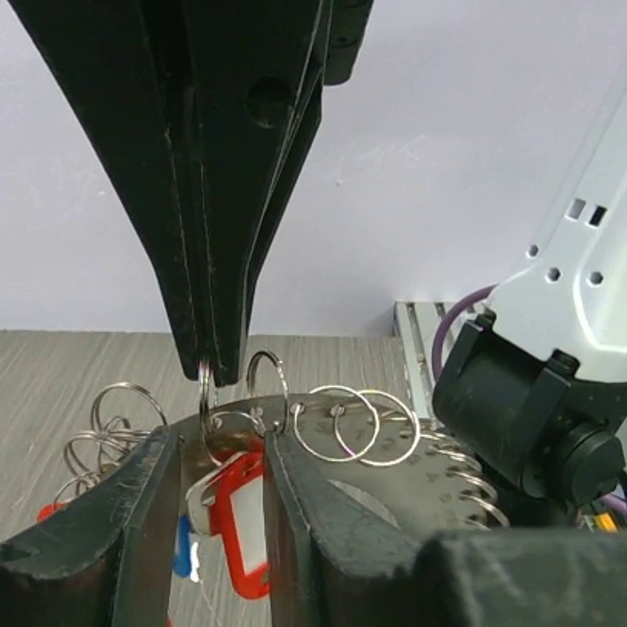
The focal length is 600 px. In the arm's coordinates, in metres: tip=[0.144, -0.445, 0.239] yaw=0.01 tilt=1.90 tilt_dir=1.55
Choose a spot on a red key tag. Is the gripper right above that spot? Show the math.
Red key tag: pixel (235, 510)
Where the gripper would land: (218, 439)
Gap right in the picture ≈ 0.002 m
Gap up in the picture ≈ 0.002 m
Picture right, in the arm's axes = (cos(yaw), sin(yaw)) = (cos(0.01), sin(0.01)) = (1.000, 0.010)
Picture up, in the arm's axes = (-sin(yaw), cos(yaw)) = (-0.010, 1.000)
Move = gap right · picture right + gap up · picture up = 0.002 · (1.000, 0.010) + 0.002 · (-0.010, 1.000) = (0.002, 0.002) m
Target = tip + move = (0.144, -0.445) + (0.002, 0.002) = (0.146, -0.443) m
Length of the move = √(0.002² + 0.002²) = 0.003 m
Lined up (within 0.02 m)? 0.003 < 0.02, so yes
